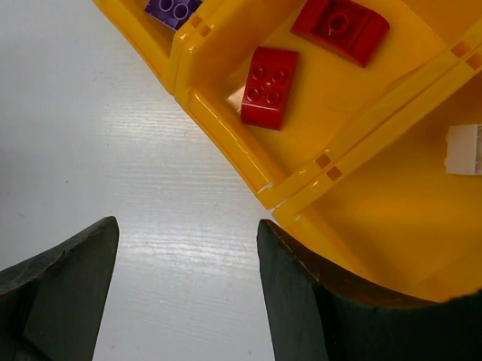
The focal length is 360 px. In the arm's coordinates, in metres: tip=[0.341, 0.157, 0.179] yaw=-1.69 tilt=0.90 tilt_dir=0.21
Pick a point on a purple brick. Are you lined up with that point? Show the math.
Purple brick: pixel (172, 4)
Spot straight below the gripper: (258, 200)
Offset right in the picture ≈ -0.072 m
Offset up in the picture ≈ 0.157 m
Picture right, in the arm's axes = (cos(yaw), sin(yaw)) = (cos(-1.69), sin(-1.69)) = (-0.119, -0.993)
Picture up, in the arm's axes = (-sin(yaw), cos(yaw)) = (0.993, -0.119)
Move = offset right × picture right + offset up × picture up = -0.072 × (-0.119, -0.993) + 0.157 × (0.993, -0.119) = (0.164, 0.053) m
Goal = tip + move = (0.341, 0.157) + (0.164, 0.053) = (0.505, 0.210) m
Length of the move = √(0.164² + 0.053²) = 0.172 m
Lined up (within 0.02 m)? 0.172 ≥ 0.02, so no
